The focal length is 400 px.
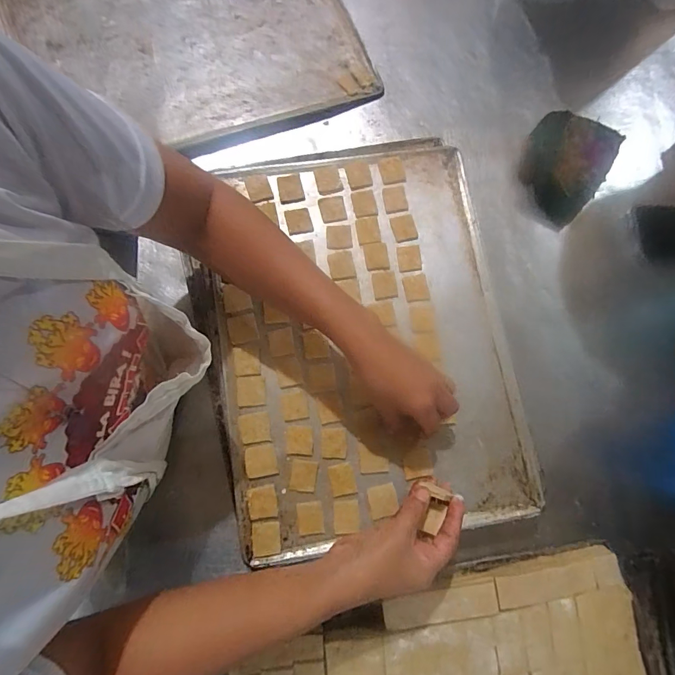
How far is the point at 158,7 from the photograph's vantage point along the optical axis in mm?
559

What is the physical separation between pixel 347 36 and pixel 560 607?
76.6cm

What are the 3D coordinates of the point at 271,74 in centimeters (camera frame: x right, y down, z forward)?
(-9.6, -38.3, 58.3)

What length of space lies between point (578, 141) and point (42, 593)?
3.162 ft

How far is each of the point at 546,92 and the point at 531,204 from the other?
18.1 cm

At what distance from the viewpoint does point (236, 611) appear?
1.128ft

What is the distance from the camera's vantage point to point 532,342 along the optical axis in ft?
1.663

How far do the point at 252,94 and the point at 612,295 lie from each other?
1.936 feet

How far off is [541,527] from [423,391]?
25.3 cm

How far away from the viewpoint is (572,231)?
53.6 centimetres

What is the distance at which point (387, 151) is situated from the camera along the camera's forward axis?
521mm

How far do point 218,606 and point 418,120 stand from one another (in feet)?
2.064

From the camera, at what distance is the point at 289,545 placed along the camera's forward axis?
419mm

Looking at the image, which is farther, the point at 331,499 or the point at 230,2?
the point at 230,2

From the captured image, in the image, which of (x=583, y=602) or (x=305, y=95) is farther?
(x=305, y=95)

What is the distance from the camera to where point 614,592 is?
430 mm

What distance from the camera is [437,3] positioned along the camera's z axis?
0.604m

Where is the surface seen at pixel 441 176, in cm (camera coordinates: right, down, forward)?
(13.2, -20.5, 51.0)

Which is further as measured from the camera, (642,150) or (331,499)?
(642,150)

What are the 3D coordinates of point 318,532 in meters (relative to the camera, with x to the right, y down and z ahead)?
(-0.020, 0.206, 0.423)

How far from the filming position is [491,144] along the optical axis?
0.561 metres
